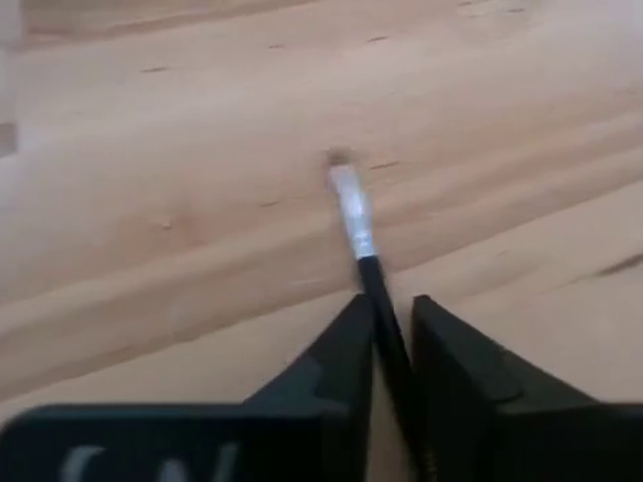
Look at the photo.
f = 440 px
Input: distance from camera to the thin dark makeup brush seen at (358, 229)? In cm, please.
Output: roughly 10.4 cm
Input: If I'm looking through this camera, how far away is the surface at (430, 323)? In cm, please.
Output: roughly 8.7 cm
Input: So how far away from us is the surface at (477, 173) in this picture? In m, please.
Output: roughly 0.112 m
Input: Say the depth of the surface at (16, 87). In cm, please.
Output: roughly 11.8 cm
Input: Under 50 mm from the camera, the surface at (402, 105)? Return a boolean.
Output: false
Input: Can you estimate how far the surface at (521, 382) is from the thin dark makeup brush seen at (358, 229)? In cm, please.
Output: roughly 5.2 cm
